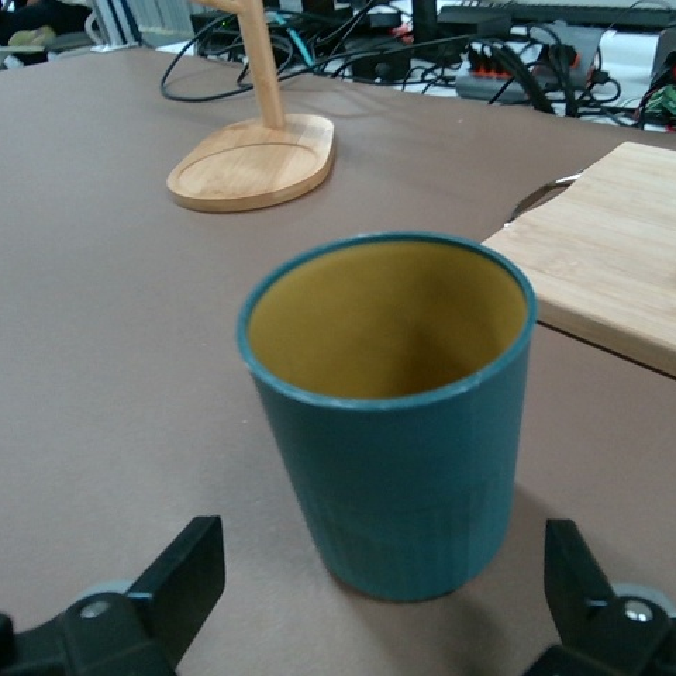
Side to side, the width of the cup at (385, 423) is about 2.8 inches.
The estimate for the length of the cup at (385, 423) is 4.7 inches.
